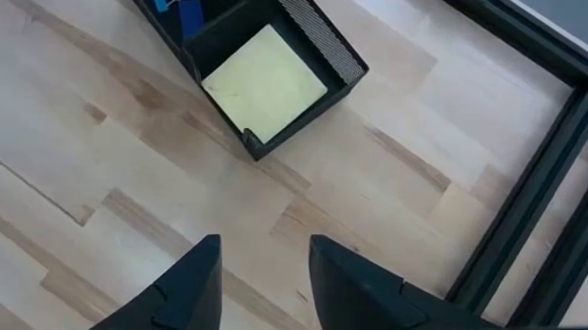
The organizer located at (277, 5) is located 0.276 meters from the end effector's fingertips.
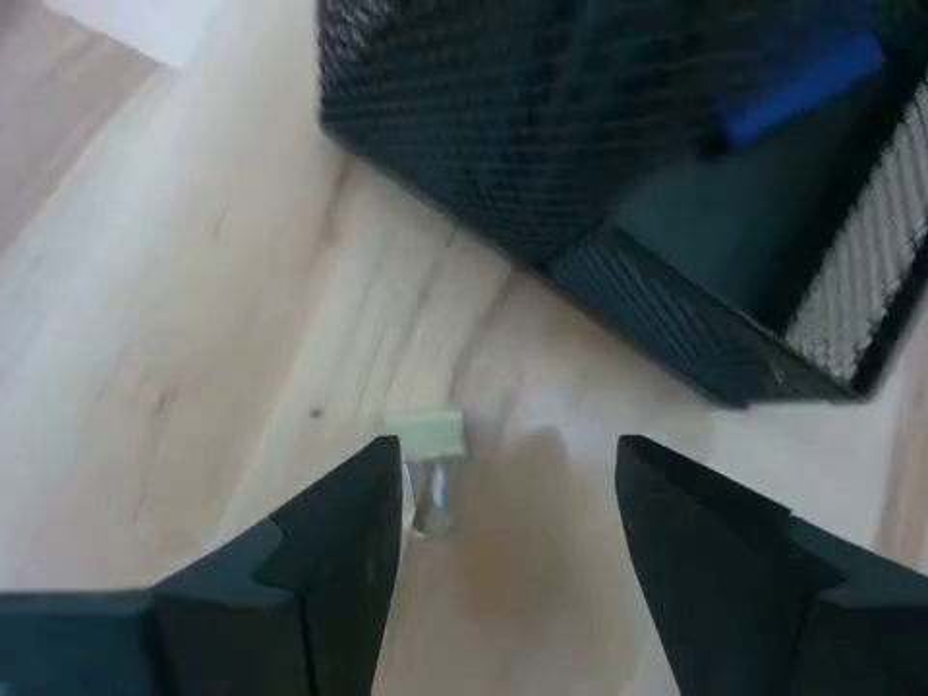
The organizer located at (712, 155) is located 0.082 meters from the end effector's fingertips.
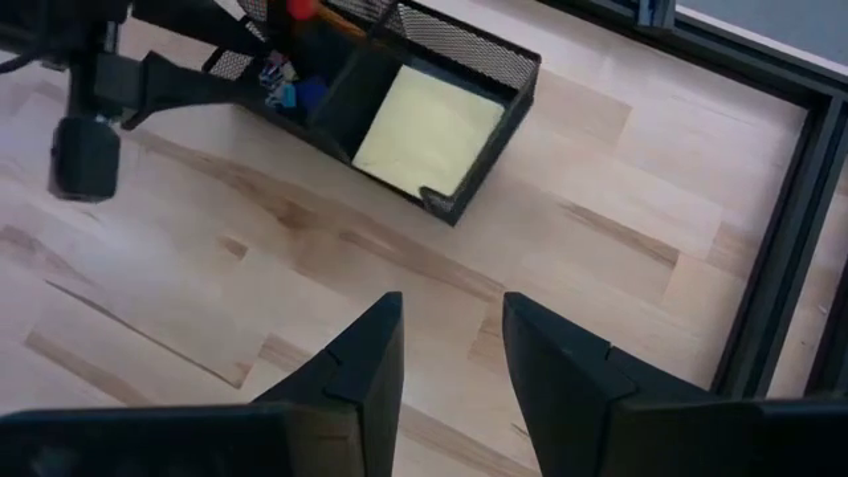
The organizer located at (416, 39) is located 0.258 meters from the end effector's fingertips.
